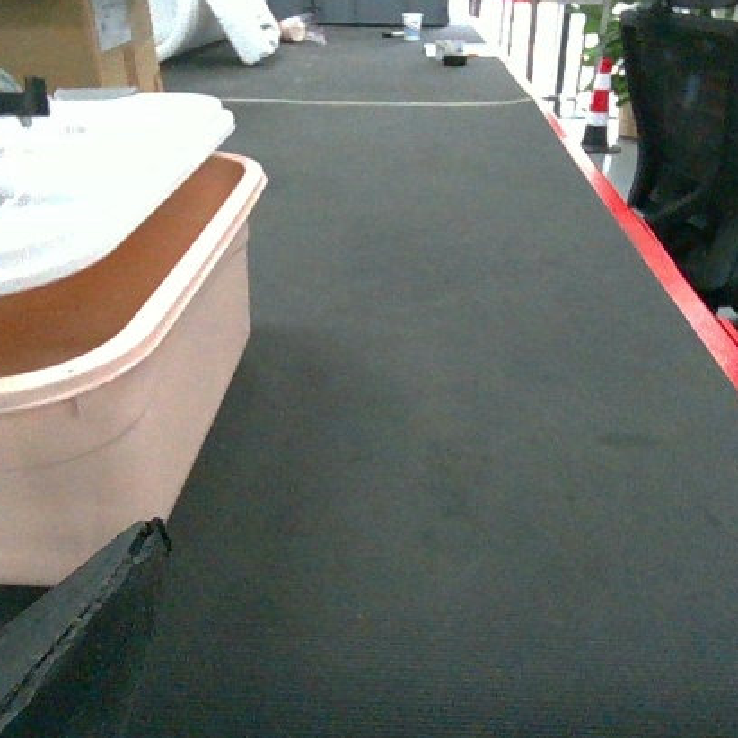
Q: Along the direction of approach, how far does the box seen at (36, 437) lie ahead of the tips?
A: Close to 163 mm.
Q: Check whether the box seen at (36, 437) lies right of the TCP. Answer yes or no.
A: No
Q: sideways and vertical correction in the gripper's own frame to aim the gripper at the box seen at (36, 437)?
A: Go 154 mm left and 96 mm down.
